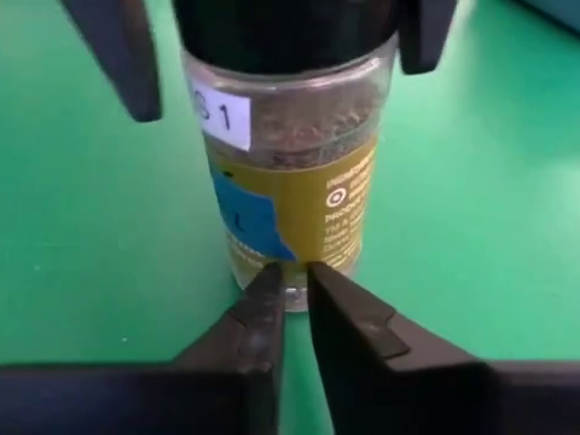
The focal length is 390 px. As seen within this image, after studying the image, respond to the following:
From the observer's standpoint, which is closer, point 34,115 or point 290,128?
point 290,128

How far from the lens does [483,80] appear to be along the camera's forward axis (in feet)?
0.887

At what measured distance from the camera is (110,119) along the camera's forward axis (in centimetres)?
20.1

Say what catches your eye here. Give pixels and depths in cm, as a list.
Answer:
- black cap (285,30): 6.3 cm

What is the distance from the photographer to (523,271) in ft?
0.515

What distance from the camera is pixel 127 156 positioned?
0.181 metres

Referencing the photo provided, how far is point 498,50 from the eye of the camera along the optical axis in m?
0.309

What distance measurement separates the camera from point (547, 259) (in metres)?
0.163

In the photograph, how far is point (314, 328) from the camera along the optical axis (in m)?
0.098

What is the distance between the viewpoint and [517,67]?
291 millimetres

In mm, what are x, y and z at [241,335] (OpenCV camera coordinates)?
(-8, 20, 65)

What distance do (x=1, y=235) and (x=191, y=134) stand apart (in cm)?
9.6

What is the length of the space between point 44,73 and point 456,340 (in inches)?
10.27

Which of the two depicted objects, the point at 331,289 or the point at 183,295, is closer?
the point at 331,289

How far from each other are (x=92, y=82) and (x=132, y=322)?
168 millimetres

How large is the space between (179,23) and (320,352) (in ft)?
0.254

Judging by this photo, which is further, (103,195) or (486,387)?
(103,195)

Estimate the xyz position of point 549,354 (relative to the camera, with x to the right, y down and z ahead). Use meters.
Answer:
(0.083, 0.044, 0.133)
